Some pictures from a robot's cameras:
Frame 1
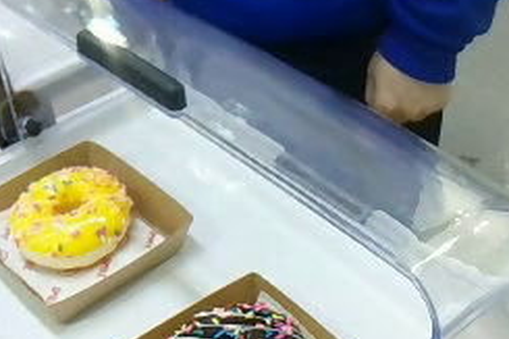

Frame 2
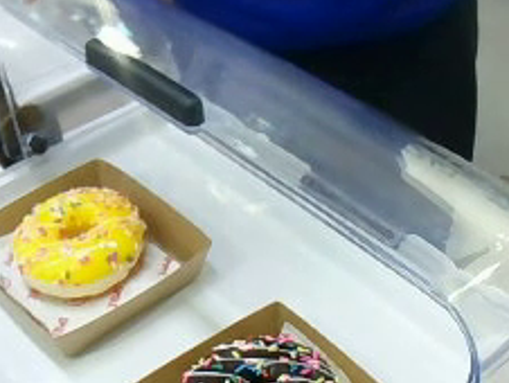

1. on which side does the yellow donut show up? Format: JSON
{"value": "left"}
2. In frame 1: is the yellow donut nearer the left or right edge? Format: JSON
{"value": "left"}
